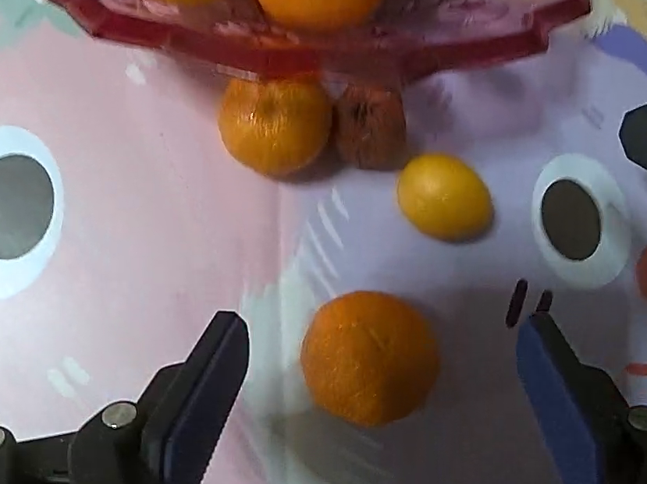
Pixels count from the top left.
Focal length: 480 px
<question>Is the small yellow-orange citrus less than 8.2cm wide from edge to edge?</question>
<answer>Yes.</answer>
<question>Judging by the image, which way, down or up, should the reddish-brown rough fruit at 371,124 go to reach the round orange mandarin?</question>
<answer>down</answer>
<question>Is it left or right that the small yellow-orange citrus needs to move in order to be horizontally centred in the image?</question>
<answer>left</answer>
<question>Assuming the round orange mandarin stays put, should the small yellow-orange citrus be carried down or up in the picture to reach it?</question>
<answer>down</answer>
